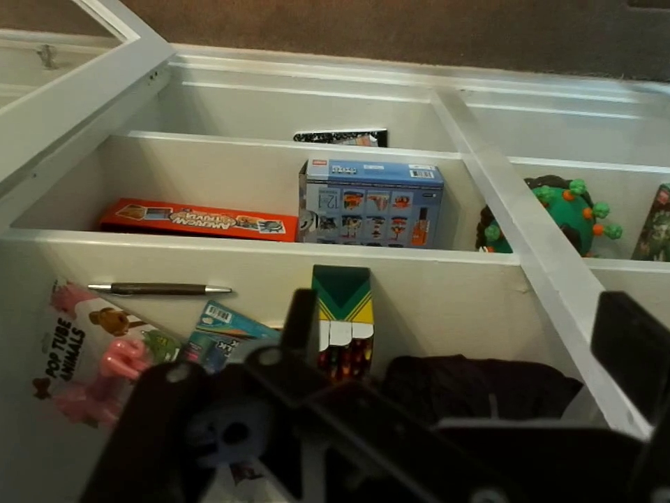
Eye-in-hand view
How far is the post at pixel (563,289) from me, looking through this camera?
16.3 in

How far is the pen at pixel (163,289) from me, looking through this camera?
19.8 in

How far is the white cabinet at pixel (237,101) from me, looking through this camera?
38.6 in

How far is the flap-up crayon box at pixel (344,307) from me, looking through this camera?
17.9 in

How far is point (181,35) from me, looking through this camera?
41.1 in

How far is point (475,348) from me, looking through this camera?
21.8 in

